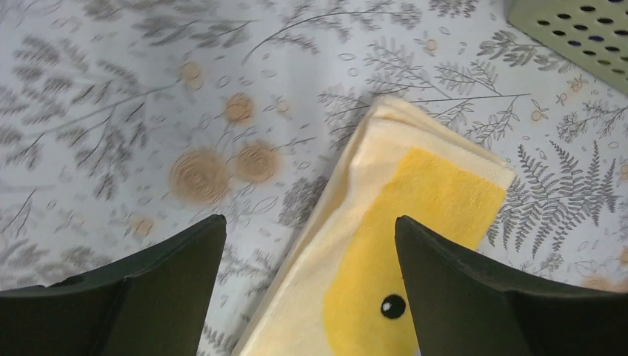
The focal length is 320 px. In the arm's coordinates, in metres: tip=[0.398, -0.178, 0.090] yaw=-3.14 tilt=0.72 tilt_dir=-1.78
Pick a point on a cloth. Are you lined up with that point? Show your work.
Cloth: pixel (412, 172)
Where the gripper would land if lowered vertically: (289, 188)
Error right in the picture: about 0.086 m
Error up in the picture: about 0.013 m
Picture right, in the arm's axes = (cos(yaw), sin(yaw)) = (cos(-3.14), sin(-3.14)) = (-1.000, -0.002)
Picture up, in the arm's axes = (-sin(yaw), cos(yaw)) = (0.002, -1.000)
Move = error right * picture right + error up * picture up = 0.086 * (-1.000, -0.002) + 0.013 * (0.002, -1.000) = (-0.086, -0.013) m
Target = tip + move = (0.398, -0.178) + (-0.086, -0.013) = (0.312, -0.191) m
Distance to move = sqrt((-0.086)^2 + (-0.013)^2) = 0.087 m
Lined up (within 0.02 m)? 0.087 >= 0.02, so no
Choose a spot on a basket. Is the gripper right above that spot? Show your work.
Basket: pixel (578, 26)
Where the gripper would land if lowered vertically: (289, 188)
Error right in the picture: about 0.186 m
Error up in the picture: about 0.111 m
Picture right, in the arm's axes = (cos(yaw), sin(yaw)) = (cos(-3.14), sin(-3.14)) = (-1.000, -0.002)
Picture up, in the arm's axes = (-sin(yaw), cos(yaw)) = (0.002, -1.000)
Move = error right * picture right + error up * picture up = 0.186 * (-1.000, -0.002) + 0.111 * (0.002, -1.000) = (-0.186, -0.111) m
Target = tip + move = (0.398, -0.178) + (-0.186, -0.111) = (0.212, -0.289) m
Distance to move = sqrt((-0.186)^2 + (-0.111)^2) = 0.217 m
Lined up (within 0.02 m)? 0.217 >= 0.02, so no
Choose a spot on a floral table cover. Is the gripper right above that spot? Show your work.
Floral table cover: pixel (184, 104)
Where the gripper would land if lowered vertically: (289, 188)
Error right in the picture: about -0.070 m
Error up in the picture: about 0.059 m
Picture right, in the arm's axes = (cos(yaw), sin(yaw)) = (cos(-3.14), sin(-3.14)) = (-1.000, -0.002)
Picture up, in the arm's axes = (-sin(yaw), cos(yaw)) = (0.002, -1.000)
Move = error right * picture right + error up * picture up = -0.070 * (-1.000, -0.002) + 0.059 * (0.002, -1.000) = (0.070, -0.059) m
Target = tip + move = (0.398, -0.178) + (0.070, -0.059) = (0.468, -0.237) m
Distance to move = sqrt(0.070^2 + (-0.059)^2) = 0.092 m
Lined up (within 0.02 m)? 0.092 >= 0.02, so no
